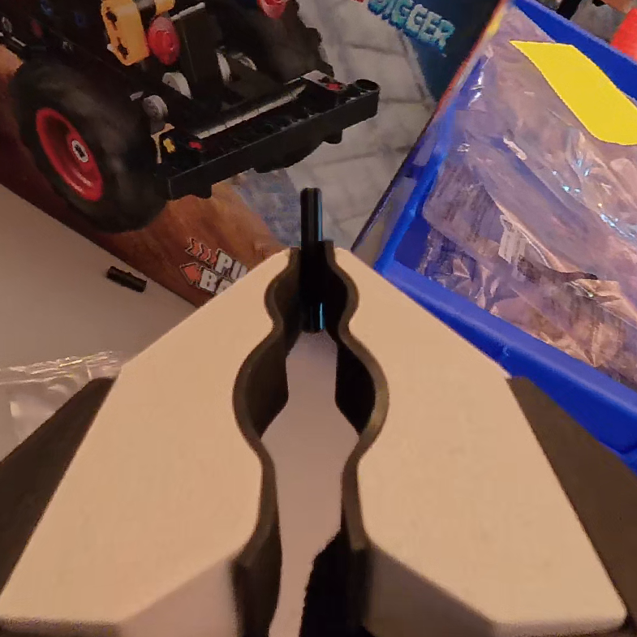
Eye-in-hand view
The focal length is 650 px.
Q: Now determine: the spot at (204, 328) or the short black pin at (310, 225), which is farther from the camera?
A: The short black pin at (310, 225)
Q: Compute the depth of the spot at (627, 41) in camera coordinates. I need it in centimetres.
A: ~264.1 cm
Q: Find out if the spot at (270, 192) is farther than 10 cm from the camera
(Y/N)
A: Y
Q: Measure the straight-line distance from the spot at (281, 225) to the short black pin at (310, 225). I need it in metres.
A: ~0.104 m
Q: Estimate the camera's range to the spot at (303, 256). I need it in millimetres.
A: ~134 mm
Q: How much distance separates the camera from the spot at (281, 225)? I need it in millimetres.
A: ~240 mm
